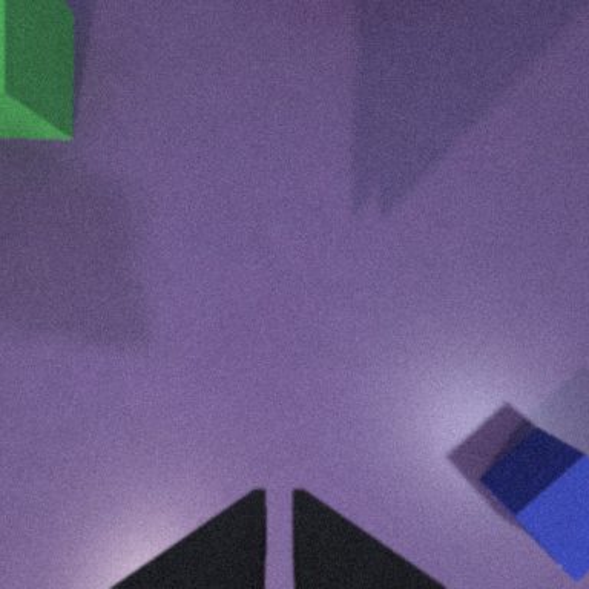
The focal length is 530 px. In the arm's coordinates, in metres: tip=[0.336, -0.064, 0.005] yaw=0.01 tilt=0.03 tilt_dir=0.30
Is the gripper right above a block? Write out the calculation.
Block: pixel (562, 502)
Where the gripper would land: (273, 412)
Offset right in the image ≈ 0.090 m
Offset up in the image ≈ -0.021 m
Image right, in the arm's axes = (cos(yaw), sin(yaw)) = (cos(0.01), sin(0.01)) = (1.000, 0.010)
Image up, in the arm's axes = (-sin(yaw), cos(yaw)) = (-0.010, 1.000)
Move = offset right × image right + offset up × image up = 0.090 × (1.000, 0.010) + (-0.021) × (-0.010, 1.000) = (0.090, -0.020) m
Goal = tip + move = (0.336, -0.064) + (0.090, -0.020) = (0.426, -0.084) m
Distance to move = √(0.090² + (-0.020)²) = 0.092 m
Lined up (within 0.02 m)? 0.092 ≥ 0.02, so no
